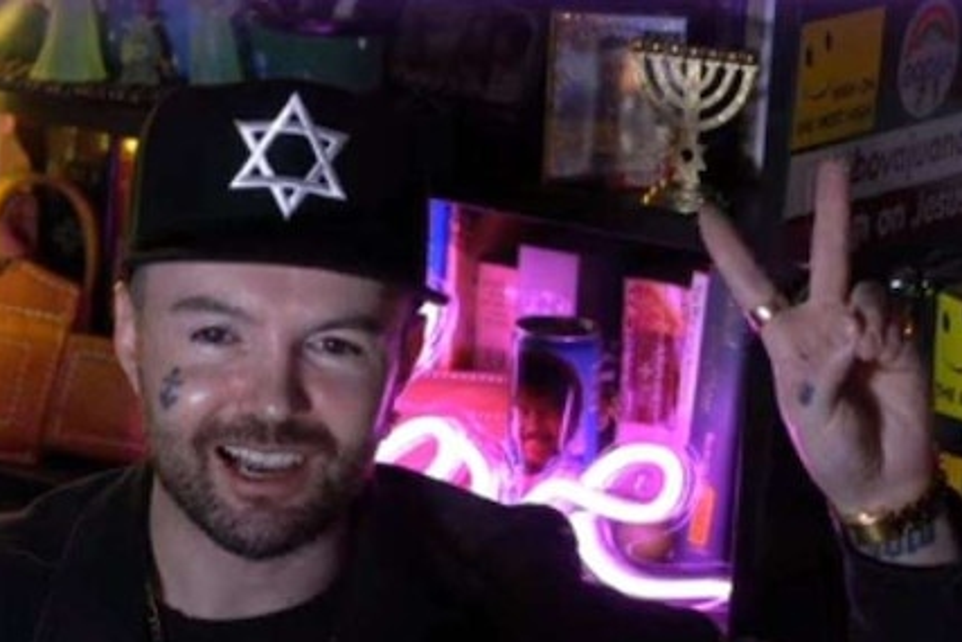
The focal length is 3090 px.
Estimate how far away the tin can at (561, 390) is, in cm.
288.7
